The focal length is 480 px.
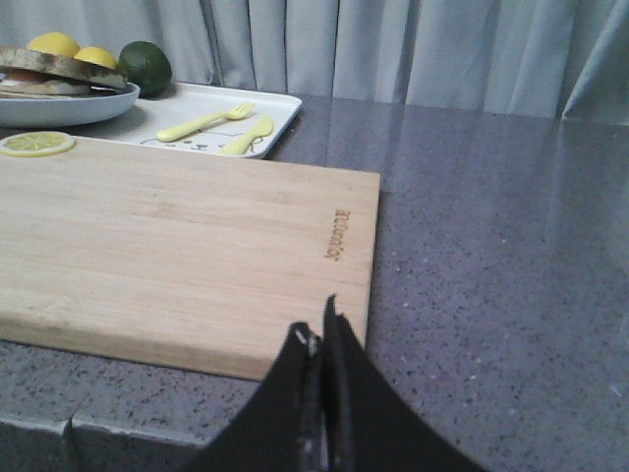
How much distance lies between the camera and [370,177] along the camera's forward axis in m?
0.405

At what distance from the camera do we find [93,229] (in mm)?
298

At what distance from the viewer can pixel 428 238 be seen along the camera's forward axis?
0.349 metres

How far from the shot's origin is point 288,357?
0.306 feet

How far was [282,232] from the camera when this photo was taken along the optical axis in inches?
12.20

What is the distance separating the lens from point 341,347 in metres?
0.096

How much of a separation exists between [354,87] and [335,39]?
7.4 cm

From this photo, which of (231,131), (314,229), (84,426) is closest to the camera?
(84,426)

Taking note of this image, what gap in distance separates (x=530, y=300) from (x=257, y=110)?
437 millimetres

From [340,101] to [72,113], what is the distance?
0.389m

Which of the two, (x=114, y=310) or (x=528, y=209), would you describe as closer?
(x=114, y=310)

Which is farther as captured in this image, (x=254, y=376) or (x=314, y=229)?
(x=314, y=229)

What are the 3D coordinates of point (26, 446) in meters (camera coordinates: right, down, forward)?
(-0.114, 0.089, 0.195)

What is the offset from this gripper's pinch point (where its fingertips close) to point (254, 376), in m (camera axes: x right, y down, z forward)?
(-0.028, 0.035, 0.099)

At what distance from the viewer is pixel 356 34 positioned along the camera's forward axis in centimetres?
70.7

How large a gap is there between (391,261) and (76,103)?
330 mm

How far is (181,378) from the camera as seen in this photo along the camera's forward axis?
0.714ft

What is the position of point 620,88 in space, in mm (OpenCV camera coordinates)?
(427, -187, 674)

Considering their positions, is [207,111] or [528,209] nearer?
[528,209]

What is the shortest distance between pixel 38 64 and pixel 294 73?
368 mm

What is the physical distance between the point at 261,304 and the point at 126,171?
20.5 centimetres

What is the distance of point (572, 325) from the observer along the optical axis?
268 mm

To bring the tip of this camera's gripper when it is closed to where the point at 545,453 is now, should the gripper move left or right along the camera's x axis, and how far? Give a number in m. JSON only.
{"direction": "right", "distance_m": 0.090}

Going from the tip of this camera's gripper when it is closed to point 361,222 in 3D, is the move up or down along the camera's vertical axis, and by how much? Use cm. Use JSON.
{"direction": "up", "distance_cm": 3.3}

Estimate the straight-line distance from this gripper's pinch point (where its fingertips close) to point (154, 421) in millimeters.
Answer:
114

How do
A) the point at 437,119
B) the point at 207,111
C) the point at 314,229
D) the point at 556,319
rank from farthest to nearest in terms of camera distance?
the point at 437,119 > the point at 207,111 > the point at 314,229 > the point at 556,319

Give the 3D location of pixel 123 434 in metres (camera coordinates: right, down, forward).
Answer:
(-0.074, 0.082, 0.191)
